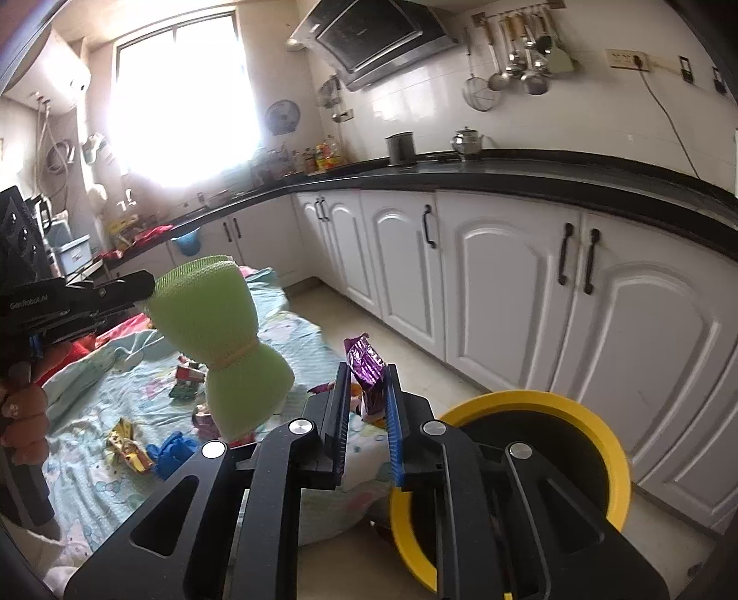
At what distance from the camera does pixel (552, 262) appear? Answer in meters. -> 0.477
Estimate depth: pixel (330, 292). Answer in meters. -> 1.834
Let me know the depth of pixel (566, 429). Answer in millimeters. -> 267
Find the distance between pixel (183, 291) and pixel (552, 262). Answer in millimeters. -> 592
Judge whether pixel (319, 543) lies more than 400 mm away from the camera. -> No
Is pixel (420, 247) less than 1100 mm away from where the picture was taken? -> Yes
